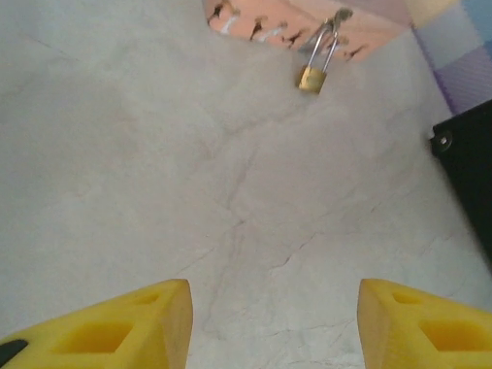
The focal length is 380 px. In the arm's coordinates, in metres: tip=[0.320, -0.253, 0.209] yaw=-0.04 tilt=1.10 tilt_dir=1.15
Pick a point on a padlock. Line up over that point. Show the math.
Padlock: pixel (309, 78)
Spot straight below the gripper: (86, 343)
Error right in the picture ≈ 0.166 m
Error up in the picture ≈ 0.266 m
Picture right, in the arm's axes = (cos(yaw), sin(yaw)) = (cos(-0.04), sin(-0.04)) = (0.999, -0.040)
Picture up, in the arm's axes = (-sin(yaw), cos(yaw)) = (0.040, 0.999)
Move = error right * picture right + error up * picture up = 0.166 * (0.999, -0.040) + 0.266 * (0.040, 0.999) = (0.176, 0.259) m
New position = tip + move = (0.320, -0.253) + (0.176, 0.259) = (0.496, 0.006) m
Distance to move = sqrt(0.176^2 + 0.259^2) = 0.313 m
Lined up before moving (within 0.02 m)? 0.313 >= 0.02, so no
